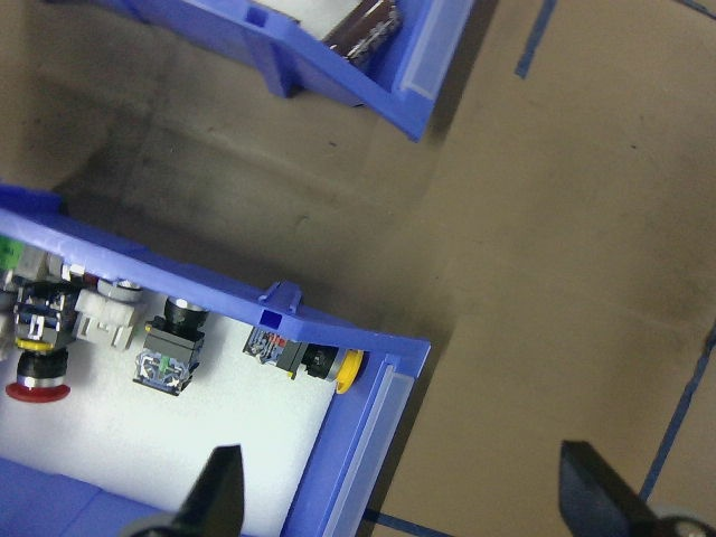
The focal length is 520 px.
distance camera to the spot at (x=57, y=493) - 14.7 inches.
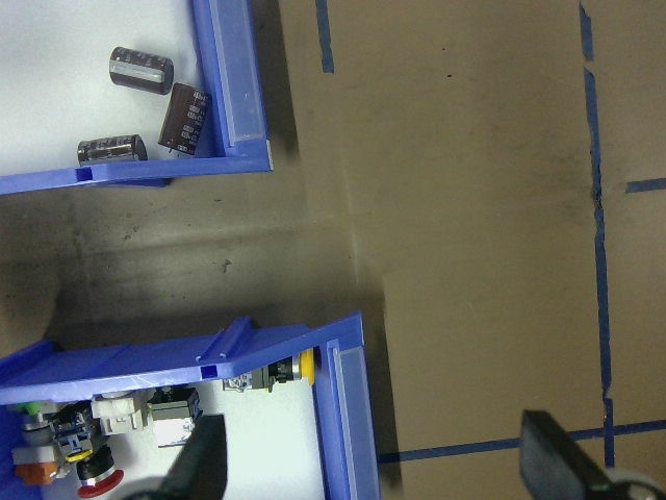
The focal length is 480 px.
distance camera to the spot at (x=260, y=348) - 13.5 inches.
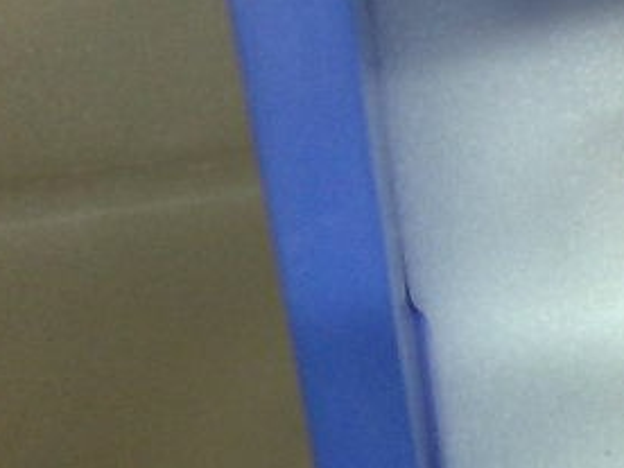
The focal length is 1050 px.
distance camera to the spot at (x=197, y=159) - 9.8 inches.
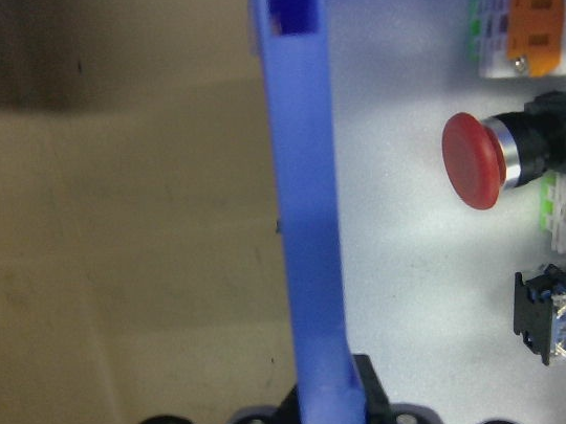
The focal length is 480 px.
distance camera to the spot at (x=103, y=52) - 11.1 inches.
